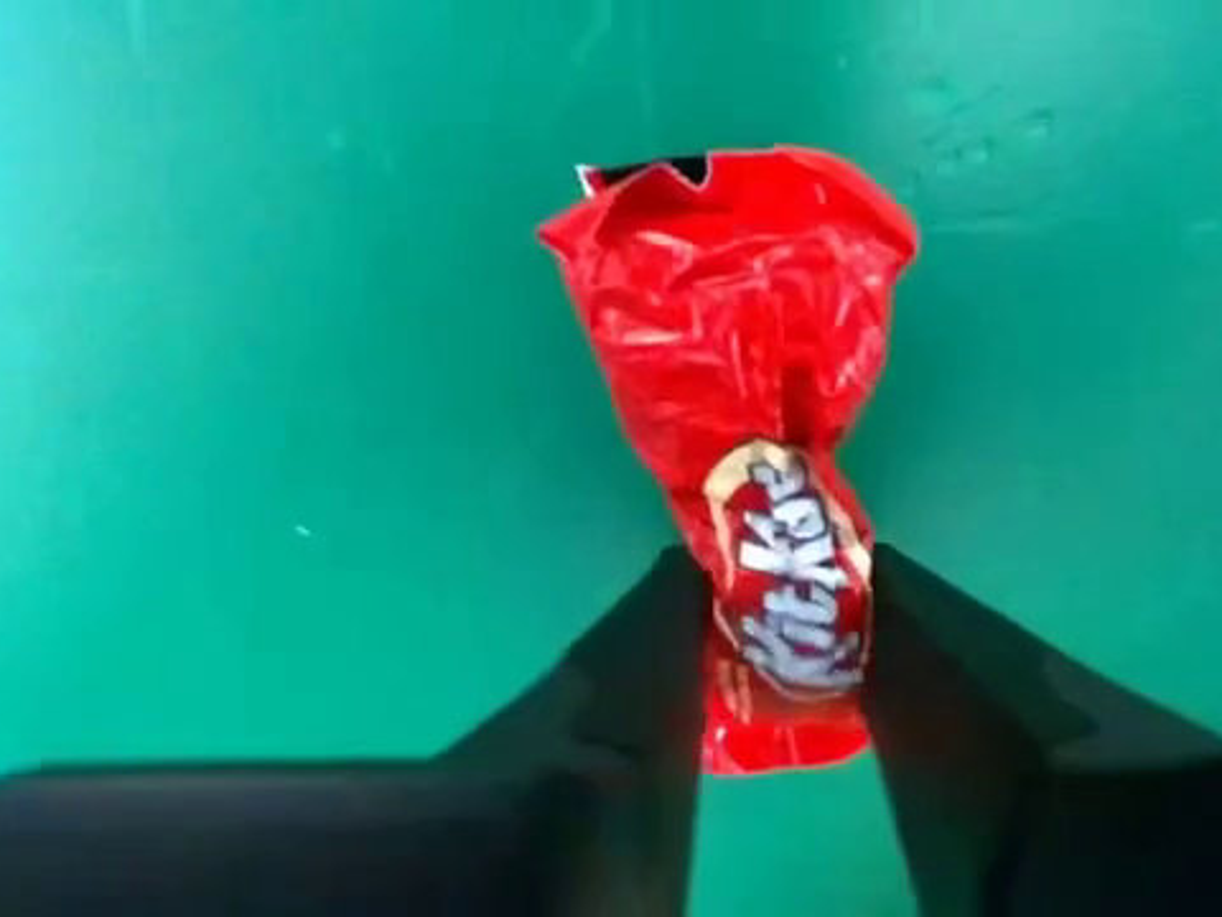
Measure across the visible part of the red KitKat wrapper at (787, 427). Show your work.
Actual span ≈ 5.6 cm
Edge pixels: (704, 155), (862, 668)
Apparent span = √((862 - 704)² + (668 - 155)²) = 537 px
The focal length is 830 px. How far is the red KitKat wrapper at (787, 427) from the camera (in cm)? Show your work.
Depth = focal length × actual span / apparent span = 830 × 5.6 / 537 = 8.7 cm
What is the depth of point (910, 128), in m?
0.090
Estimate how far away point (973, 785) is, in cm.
6.7
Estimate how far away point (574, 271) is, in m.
0.082
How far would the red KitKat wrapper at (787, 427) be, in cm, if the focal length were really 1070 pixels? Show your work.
Depth = focal length × actual span / apparent span = 1070 × 5.6 / 537 = 11.2 cm
